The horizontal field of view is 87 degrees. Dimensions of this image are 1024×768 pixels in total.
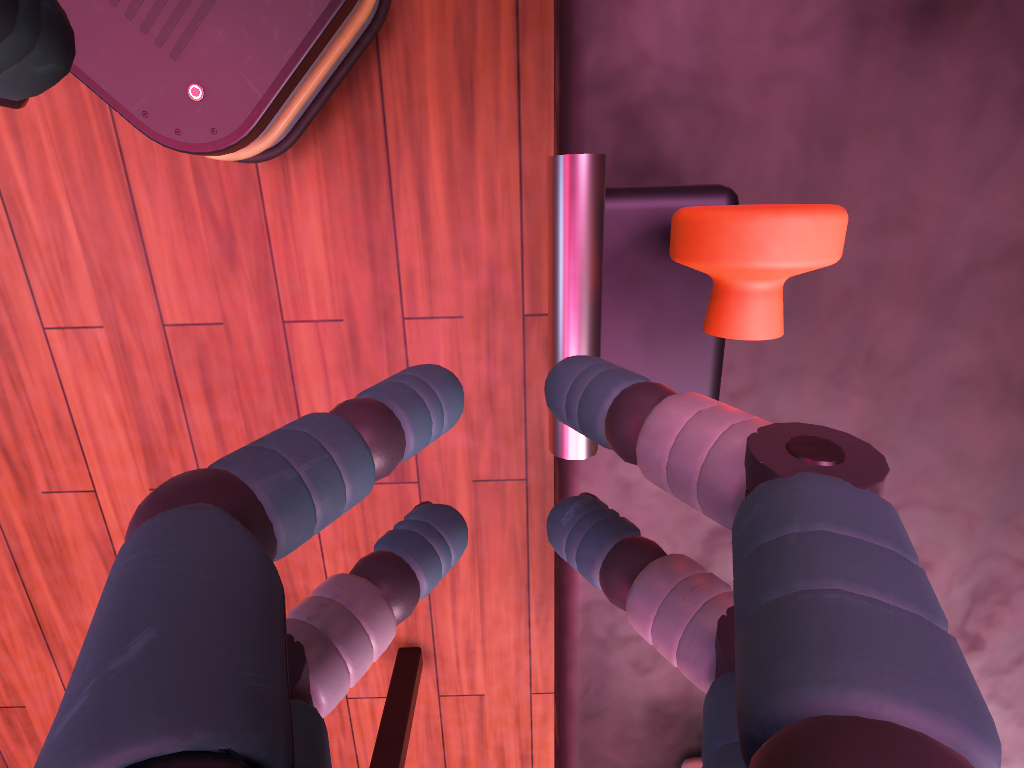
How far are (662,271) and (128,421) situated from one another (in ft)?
4.23

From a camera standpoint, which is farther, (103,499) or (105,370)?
(103,499)

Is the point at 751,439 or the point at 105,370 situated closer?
the point at 751,439

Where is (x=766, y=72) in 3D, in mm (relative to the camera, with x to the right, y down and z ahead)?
(108, -132, 228)

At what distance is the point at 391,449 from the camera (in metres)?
0.10

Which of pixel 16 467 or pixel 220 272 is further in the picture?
pixel 16 467

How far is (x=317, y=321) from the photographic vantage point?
1074mm

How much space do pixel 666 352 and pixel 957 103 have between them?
0.572 feet

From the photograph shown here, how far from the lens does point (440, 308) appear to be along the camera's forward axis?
1067mm

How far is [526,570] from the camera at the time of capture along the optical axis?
1273 mm

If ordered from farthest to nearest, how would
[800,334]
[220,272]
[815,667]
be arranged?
[220,272]
[800,334]
[815,667]

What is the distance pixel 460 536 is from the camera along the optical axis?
12.7cm

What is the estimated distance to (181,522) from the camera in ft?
0.21

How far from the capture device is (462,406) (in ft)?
0.37

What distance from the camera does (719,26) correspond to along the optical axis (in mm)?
222

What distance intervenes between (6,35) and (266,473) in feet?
0.19

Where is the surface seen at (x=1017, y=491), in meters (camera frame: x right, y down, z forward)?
(0.278, 0.059, 0.295)

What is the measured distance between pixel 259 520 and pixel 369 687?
5.111 feet

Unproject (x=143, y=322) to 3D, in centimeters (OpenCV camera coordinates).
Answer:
(-73.5, -12.3, 107.2)

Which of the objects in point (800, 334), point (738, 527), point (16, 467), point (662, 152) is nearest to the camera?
point (738, 527)

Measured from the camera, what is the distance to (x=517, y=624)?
4.349 ft

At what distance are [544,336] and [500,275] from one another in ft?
0.49

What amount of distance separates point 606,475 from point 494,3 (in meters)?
0.92
